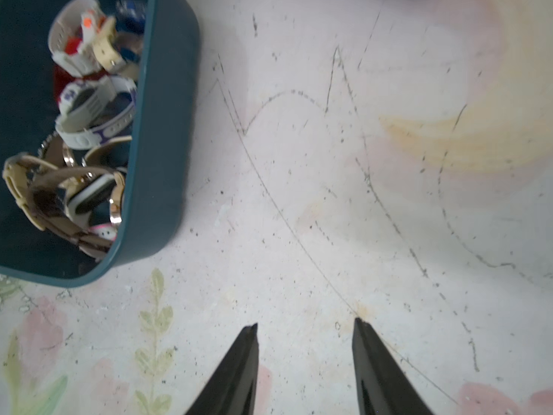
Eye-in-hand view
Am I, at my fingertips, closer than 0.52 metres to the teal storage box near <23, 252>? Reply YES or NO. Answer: YES
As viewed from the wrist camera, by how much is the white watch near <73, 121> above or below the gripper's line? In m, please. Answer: Go 0.051 metres up.
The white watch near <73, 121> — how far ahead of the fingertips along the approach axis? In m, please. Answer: That'd be 0.123 metres.
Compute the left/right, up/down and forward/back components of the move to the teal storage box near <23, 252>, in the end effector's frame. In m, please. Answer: The gripper should go 0.235 metres left, 0.046 metres down and 0.103 metres forward.
